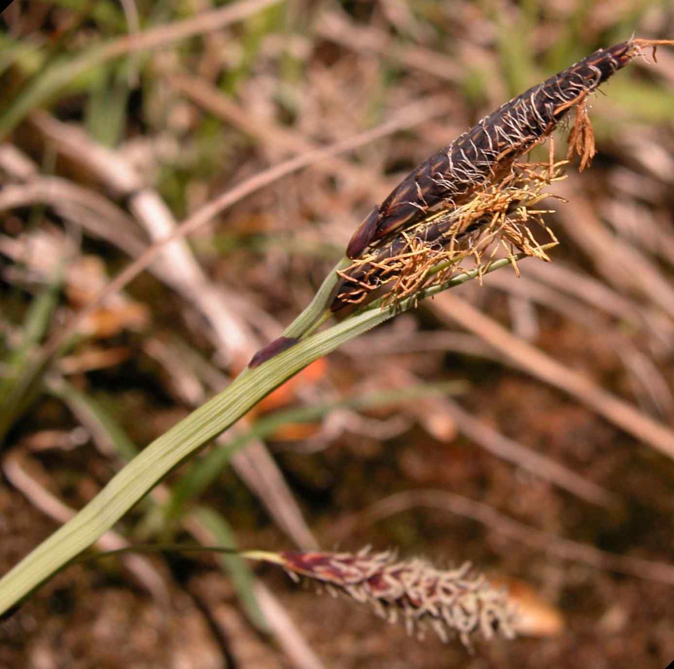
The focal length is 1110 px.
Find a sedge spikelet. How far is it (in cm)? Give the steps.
Position in the image: (410, 591)
Edges: (278, 554), (513, 619)
Span in pixels = sqrt((513 - 278)**2 + (619 - 554)**2) = 244 px
Physical span ~ 1.8 cm
Depth = focal length * physical span / span in pixels = 1110 * 1.8 / 244 = 8.2 cm
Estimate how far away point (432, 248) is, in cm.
7.6
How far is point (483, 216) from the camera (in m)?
0.07
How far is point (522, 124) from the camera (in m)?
0.07
